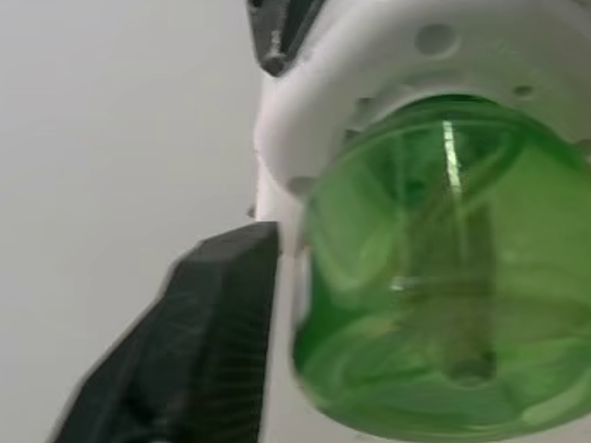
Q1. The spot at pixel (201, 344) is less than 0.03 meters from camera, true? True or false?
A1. False

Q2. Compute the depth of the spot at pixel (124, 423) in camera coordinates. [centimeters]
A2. 6.5 centimeters

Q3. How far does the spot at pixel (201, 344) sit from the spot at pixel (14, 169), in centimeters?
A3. 30.8 centimeters

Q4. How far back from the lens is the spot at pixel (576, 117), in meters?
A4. 0.089 meters

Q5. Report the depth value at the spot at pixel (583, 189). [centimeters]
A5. 8.0 centimeters

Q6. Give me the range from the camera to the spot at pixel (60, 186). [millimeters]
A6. 352 millimeters

